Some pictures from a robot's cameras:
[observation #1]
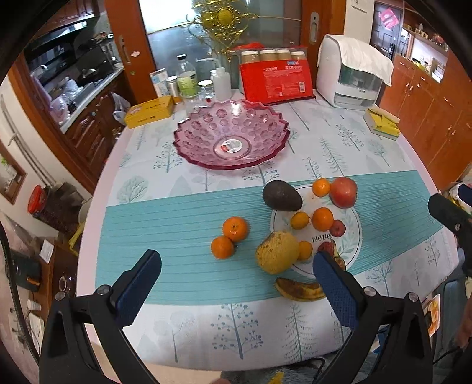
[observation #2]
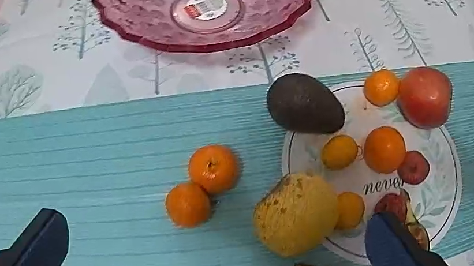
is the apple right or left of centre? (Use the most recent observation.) right
